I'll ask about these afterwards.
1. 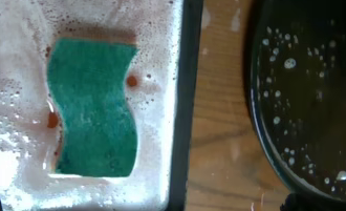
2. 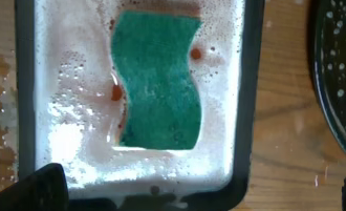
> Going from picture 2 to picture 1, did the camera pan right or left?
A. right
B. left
A. right
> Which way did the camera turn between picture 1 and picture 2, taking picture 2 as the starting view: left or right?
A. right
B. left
A. right
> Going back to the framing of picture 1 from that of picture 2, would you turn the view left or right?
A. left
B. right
B. right
